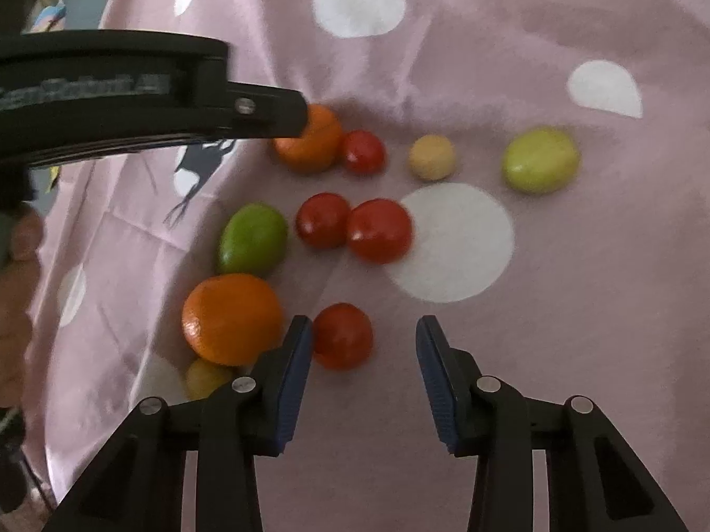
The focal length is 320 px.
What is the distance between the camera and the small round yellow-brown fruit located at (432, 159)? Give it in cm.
around 16.6 centimeters
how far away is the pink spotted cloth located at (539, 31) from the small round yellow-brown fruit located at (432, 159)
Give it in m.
around 0.143 meters
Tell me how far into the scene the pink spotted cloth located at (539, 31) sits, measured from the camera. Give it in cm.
around 17.4 centimeters
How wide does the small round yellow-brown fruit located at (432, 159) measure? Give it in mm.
around 26 millimeters
